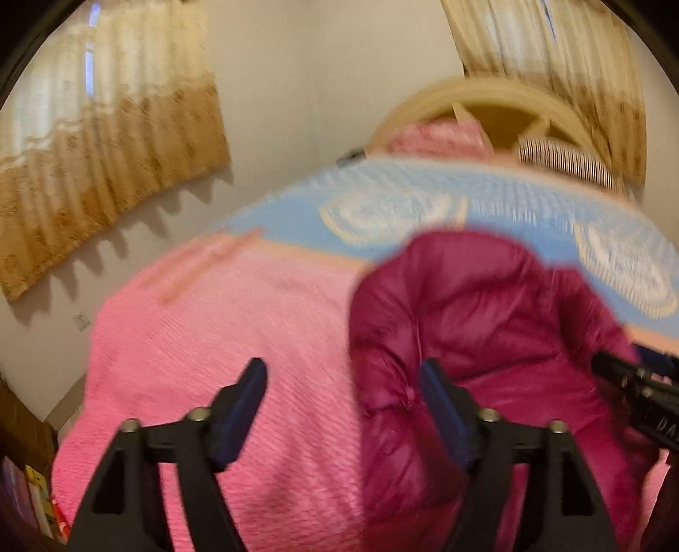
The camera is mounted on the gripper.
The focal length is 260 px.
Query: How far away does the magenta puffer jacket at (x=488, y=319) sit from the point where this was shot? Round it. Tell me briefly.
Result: Looks like 6 inches.
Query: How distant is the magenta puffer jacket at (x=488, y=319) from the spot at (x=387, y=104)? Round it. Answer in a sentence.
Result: I get 73 inches.
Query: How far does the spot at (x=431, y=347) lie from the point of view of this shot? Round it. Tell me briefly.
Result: Maybe 6 inches.
